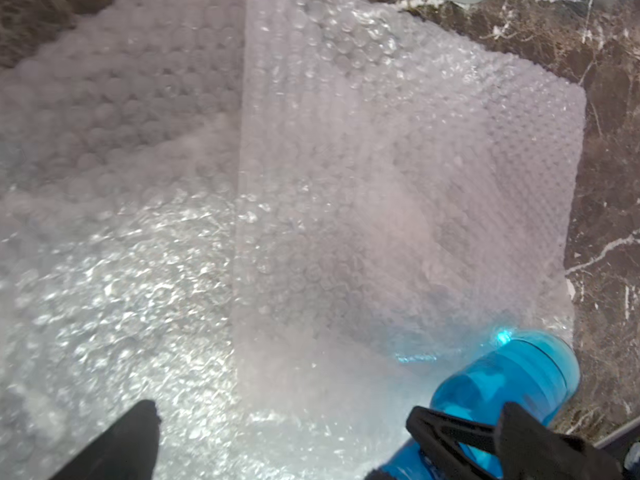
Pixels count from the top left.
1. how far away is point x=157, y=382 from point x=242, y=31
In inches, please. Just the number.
7.0
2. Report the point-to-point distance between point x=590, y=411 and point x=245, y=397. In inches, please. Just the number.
15.7
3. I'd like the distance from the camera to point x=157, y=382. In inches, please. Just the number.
7.4
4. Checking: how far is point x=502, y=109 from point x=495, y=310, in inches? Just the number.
6.1
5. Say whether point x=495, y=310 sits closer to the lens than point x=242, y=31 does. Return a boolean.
False
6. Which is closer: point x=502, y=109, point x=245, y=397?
point x=245, y=397
